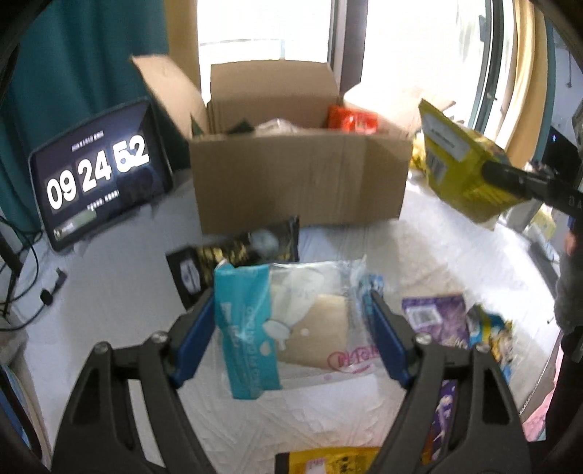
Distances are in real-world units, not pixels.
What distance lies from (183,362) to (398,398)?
19.1 centimetres

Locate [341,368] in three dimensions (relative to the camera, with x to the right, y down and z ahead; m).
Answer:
(0.025, 0.062, 0.090)

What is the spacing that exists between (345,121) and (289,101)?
4.58 inches

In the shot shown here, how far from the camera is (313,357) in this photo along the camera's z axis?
9.1 cm

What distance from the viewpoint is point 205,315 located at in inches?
3.55

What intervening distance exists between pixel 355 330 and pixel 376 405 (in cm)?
12.3

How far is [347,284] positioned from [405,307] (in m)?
0.111

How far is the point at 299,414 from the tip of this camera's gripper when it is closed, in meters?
0.113

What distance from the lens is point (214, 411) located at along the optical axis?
0.136 metres

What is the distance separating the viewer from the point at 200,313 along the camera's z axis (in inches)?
3.47

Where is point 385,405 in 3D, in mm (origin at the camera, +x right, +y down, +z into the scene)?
(85, 151, 143)

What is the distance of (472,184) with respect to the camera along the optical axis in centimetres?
13.2

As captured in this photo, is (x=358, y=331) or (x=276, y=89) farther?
(x=276, y=89)

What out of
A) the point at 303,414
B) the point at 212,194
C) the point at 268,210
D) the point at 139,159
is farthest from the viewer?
the point at 139,159

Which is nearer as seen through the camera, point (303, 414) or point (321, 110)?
point (303, 414)

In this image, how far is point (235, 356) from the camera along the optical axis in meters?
0.091

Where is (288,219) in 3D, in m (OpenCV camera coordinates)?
(-0.002, -0.018, 0.251)

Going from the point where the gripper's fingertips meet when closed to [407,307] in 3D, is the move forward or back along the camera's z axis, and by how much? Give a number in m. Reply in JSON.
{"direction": "forward", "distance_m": 0.045}

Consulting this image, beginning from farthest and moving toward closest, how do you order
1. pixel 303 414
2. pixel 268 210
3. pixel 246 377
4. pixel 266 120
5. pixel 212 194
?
pixel 266 120 > pixel 268 210 > pixel 212 194 > pixel 303 414 > pixel 246 377

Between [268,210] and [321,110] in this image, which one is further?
[321,110]

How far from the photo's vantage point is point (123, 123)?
0.811ft

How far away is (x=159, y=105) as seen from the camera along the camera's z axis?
0.158m

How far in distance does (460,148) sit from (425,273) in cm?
16.9

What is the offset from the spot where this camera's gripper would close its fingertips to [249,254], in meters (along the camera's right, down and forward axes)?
(-0.035, -0.019, 0.065)

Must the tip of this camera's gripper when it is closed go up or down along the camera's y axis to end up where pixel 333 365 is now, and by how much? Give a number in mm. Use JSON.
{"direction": "down", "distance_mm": 26}

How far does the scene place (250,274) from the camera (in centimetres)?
10.9

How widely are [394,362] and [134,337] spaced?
22.8 centimetres
